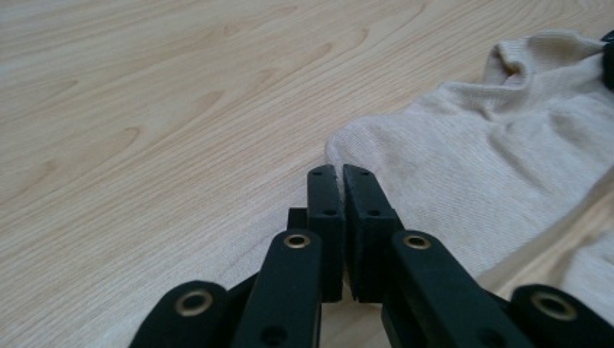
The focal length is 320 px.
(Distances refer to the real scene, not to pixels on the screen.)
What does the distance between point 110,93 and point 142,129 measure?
41 millimetres

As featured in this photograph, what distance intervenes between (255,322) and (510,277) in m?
0.09

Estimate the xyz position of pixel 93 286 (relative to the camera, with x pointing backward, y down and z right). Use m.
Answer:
(-0.120, 0.043, -0.082)

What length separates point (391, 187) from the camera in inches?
4.56

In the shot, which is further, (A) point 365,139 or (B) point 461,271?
(A) point 365,139

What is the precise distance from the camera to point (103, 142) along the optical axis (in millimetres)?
163

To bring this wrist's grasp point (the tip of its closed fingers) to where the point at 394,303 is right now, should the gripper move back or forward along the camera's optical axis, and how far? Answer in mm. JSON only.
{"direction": "back", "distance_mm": 41}

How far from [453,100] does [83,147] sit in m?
0.19

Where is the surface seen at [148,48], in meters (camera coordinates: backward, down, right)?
(-0.212, -0.086, -0.108)

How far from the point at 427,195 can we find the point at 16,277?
0.16 meters

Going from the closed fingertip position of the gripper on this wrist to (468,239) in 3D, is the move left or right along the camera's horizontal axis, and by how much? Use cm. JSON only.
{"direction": "right", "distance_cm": 4.2}

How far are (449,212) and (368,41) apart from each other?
6.07 inches

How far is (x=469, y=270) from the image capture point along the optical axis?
3.77 inches

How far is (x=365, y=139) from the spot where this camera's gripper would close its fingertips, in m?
0.03

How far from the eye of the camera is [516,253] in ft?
0.35

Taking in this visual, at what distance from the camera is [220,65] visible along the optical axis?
0.661ft

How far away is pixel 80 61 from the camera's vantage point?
0.669 feet

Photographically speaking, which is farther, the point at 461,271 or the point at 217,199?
the point at 217,199

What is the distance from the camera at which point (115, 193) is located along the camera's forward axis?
145 mm

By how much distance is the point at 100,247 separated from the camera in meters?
0.13

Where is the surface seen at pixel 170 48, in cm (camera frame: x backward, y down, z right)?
(-21.3, -8.5, -9.3)

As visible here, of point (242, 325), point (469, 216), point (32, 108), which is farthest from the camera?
point (32, 108)

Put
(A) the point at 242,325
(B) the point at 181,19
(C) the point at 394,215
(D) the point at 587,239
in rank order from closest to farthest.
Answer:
(A) the point at 242,325 < (C) the point at 394,215 < (D) the point at 587,239 < (B) the point at 181,19

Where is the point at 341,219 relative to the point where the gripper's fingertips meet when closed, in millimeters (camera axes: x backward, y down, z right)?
(35, 4, -1)

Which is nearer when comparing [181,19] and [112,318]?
[112,318]

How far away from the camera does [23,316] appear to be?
4.49 inches

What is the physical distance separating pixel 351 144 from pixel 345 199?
0.04 meters
